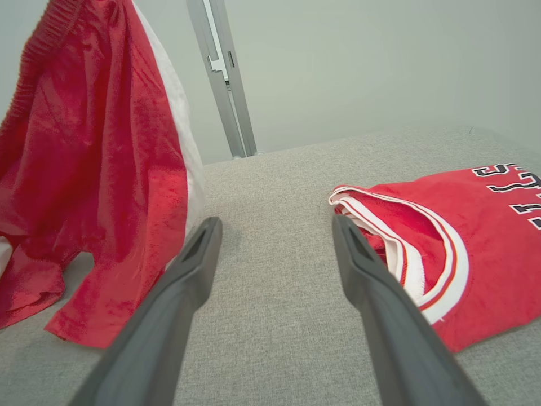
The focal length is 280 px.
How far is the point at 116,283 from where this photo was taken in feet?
0.80

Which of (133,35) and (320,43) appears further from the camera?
(320,43)

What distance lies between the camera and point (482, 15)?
597 millimetres

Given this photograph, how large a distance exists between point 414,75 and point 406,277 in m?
0.66

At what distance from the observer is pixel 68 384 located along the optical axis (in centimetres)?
21.2

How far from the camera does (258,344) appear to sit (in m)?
0.21

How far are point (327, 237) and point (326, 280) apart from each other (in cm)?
5.3

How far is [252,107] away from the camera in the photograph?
2.394 ft

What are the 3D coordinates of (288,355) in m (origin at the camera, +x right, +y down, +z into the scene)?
(0.013, 0.112, 0.203)

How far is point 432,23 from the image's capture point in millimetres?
615

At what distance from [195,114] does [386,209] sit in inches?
23.86

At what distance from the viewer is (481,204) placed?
0.811 ft

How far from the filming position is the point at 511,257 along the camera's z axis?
0.21 m

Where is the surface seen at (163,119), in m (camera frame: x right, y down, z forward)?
(-0.073, -0.058, 0.190)

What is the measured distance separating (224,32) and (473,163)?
57.0 centimetres

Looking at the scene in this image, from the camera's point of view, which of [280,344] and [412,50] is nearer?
[280,344]

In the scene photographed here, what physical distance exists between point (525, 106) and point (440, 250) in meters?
0.78

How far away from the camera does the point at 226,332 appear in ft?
0.73

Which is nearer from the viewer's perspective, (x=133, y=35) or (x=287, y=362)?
(x=133, y=35)

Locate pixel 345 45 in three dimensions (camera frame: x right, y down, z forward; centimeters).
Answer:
(17.7, -36.8, 64.9)

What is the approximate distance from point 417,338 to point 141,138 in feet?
0.64

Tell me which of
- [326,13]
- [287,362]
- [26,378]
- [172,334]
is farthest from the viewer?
[326,13]

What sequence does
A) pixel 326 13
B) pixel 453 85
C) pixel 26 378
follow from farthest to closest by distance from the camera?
pixel 453 85, pixel 326 13, pixel 26 378
